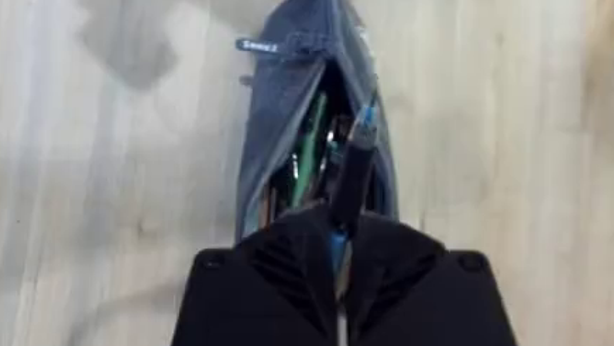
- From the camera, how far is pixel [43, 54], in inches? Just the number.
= 15.0
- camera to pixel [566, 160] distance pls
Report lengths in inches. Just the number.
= 16.7
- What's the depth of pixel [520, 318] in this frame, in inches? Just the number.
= 15.9
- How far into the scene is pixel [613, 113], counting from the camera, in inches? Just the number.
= 17.2
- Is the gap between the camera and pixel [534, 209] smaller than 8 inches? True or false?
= false
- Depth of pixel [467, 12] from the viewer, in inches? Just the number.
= 16.9
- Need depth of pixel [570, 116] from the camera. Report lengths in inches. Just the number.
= 16.9
